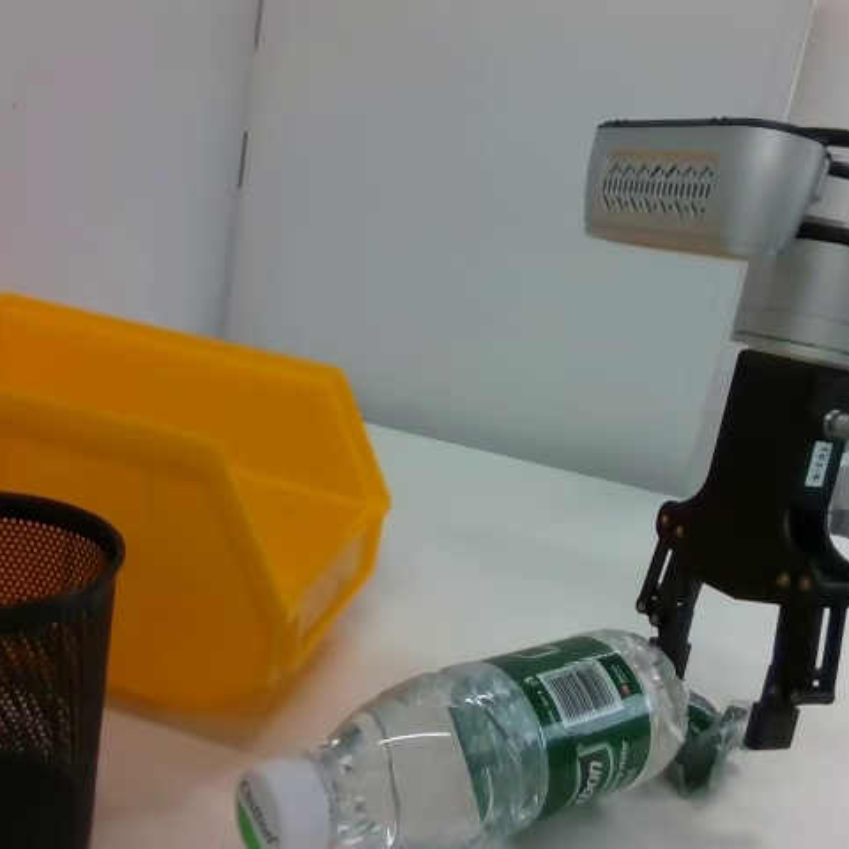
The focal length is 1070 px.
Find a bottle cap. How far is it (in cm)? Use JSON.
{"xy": [280, 796], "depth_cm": 32.6}
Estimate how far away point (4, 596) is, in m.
0.359
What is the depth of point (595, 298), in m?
0.822
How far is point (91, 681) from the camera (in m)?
0.321
